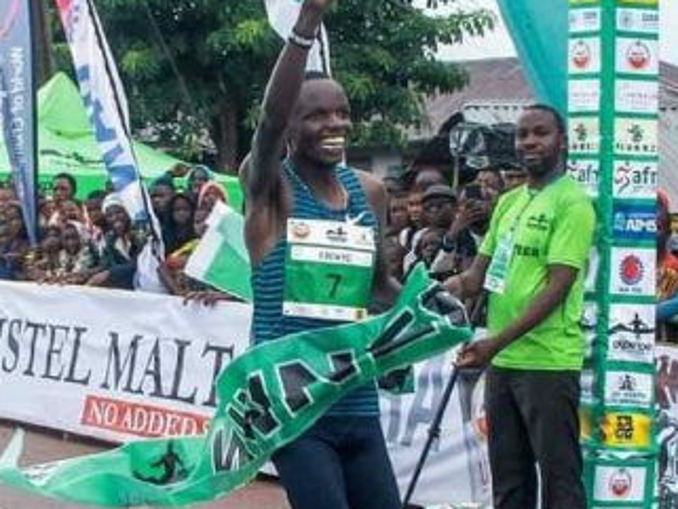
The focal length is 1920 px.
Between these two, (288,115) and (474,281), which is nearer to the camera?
(288,115)

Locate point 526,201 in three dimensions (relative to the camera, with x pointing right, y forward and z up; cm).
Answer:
(81, 832, 23)

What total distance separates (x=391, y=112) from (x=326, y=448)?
1121 inches

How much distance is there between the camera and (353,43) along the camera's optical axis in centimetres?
3295

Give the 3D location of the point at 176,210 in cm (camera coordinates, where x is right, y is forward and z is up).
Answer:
(-133, 1594, 36)

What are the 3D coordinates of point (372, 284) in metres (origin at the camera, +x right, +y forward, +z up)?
(0.10, 5.84, -0.09)

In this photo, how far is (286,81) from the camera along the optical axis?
17.8 feet

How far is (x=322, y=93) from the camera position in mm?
5613

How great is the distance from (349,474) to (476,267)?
3213 mm

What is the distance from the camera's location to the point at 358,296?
570cm

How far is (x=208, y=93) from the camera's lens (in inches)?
1344

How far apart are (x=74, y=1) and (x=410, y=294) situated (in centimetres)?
1142

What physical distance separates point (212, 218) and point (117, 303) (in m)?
8.17

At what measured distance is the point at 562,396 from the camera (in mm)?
8218

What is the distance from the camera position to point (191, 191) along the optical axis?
52.4 feet

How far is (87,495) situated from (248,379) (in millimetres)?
706

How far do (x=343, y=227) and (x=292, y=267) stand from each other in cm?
19

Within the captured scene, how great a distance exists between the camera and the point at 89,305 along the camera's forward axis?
598 inches

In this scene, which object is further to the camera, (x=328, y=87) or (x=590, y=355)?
(x=590, y=355)

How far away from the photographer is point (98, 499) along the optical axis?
588 centimetres
